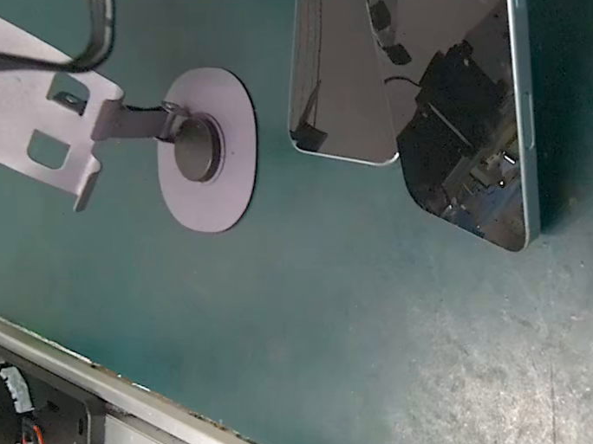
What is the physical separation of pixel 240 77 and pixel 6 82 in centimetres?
9.7

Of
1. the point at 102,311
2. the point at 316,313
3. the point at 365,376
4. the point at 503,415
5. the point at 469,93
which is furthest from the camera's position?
the point at 102,311

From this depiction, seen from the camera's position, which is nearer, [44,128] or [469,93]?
[469,93]

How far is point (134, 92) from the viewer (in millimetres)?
406

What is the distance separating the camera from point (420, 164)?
0.744 feet

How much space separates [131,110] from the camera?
1.102ft

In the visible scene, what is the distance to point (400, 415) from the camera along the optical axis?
263mm

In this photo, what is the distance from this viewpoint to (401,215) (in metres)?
0.262

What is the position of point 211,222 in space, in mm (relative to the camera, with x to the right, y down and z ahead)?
(-41, 1, 355)

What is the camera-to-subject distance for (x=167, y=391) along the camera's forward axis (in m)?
0.392

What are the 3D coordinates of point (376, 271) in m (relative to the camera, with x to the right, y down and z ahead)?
(0.038, 0.021, 0.273)

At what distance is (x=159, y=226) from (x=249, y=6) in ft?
0.438

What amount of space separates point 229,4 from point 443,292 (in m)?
0.189

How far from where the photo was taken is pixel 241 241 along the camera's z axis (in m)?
0.341

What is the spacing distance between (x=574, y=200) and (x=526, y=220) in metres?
0.025

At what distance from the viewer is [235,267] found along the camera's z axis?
34.5 centimetres

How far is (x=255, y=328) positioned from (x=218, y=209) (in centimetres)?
6.4

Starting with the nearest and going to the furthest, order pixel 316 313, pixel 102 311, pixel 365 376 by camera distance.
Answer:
1. pixel 365 376
2. pixel 316 313
3. pixel 102 311

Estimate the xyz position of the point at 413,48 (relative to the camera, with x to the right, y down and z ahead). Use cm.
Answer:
(4.3, -5.9, 21.6)

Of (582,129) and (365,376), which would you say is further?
(365,376)

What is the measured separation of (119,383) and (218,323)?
0.369 ft

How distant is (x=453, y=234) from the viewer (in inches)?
9.53

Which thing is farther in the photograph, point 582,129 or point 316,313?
point 316,313
